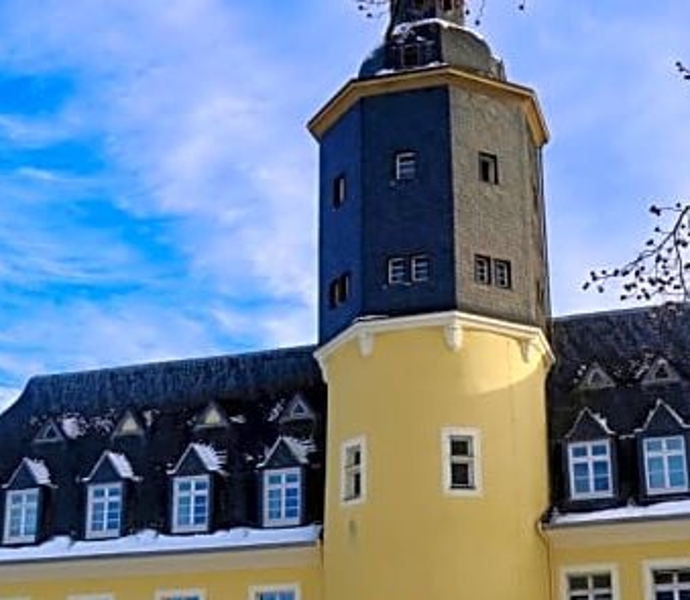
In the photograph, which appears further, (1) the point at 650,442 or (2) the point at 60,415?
(2) the point at 60,415

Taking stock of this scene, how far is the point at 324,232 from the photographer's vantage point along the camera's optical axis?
95.4ft

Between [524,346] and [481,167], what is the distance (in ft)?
11.8

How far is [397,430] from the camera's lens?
26.0 metres

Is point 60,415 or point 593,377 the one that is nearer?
point 593,377

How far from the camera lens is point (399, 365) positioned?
86.6ft

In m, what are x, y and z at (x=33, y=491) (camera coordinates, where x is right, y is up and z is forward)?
(-6.72, -4.13, 30.86)

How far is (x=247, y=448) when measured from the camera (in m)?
30.0

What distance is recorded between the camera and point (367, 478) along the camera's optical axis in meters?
26.0

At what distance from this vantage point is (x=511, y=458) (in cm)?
2621

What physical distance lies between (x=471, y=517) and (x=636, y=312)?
280 inches

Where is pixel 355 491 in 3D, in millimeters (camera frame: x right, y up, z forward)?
(190, -3563, 26512)

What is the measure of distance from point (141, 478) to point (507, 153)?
407 inches

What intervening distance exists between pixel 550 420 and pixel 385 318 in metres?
4.07

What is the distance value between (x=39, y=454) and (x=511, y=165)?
12.5 m

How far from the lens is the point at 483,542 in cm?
2530

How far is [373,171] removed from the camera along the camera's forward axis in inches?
1095

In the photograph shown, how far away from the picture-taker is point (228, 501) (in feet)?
95.7

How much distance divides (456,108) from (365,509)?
7993 mm

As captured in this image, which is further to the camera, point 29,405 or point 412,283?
point 29,405

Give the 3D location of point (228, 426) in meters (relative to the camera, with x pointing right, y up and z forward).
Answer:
(-2.49, -2.71, 30.64)
